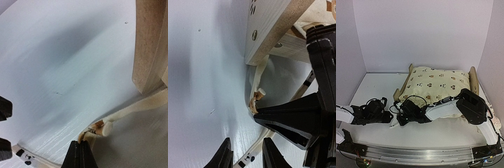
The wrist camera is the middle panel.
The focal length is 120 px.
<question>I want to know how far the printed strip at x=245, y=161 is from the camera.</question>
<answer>That's 5.4 inches.</answer>
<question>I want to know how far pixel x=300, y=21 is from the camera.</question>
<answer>That's 3.4 inches.</answer>
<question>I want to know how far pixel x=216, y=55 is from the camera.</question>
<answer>That's 6.1 inches.</answer>
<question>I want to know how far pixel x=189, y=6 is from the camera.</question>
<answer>That's 6.0 inches.</answer>
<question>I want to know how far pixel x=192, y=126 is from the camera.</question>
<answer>That's 4.9 inches.</answer>
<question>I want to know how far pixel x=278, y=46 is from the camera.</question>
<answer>That's 5.0 inches.</answer>
